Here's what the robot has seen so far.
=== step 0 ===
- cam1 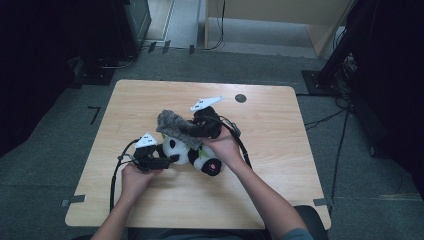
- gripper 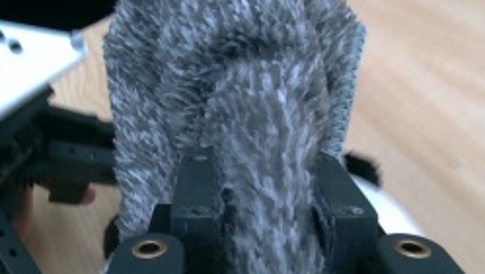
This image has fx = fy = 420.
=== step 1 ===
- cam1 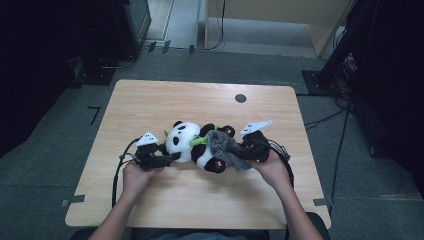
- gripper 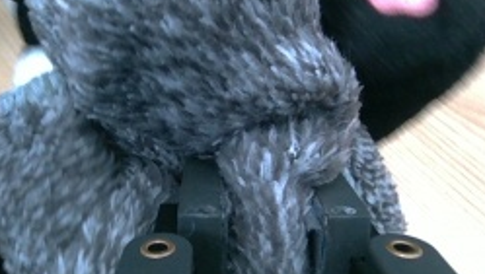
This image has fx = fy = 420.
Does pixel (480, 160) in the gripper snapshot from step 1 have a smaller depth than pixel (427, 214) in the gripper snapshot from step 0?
yes

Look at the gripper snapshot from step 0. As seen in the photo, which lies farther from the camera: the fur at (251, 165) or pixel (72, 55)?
pixel (72, 55)

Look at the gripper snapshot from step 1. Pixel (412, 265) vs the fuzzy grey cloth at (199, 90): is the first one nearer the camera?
yes

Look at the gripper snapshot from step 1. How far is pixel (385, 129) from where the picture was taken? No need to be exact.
11 cm

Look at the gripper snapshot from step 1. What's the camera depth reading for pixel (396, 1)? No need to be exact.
10 cm

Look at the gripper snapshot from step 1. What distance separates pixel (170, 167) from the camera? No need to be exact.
10 cm

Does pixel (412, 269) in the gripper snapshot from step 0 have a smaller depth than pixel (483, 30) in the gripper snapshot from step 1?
yes

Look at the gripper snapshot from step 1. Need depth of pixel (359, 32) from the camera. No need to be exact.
10 cm

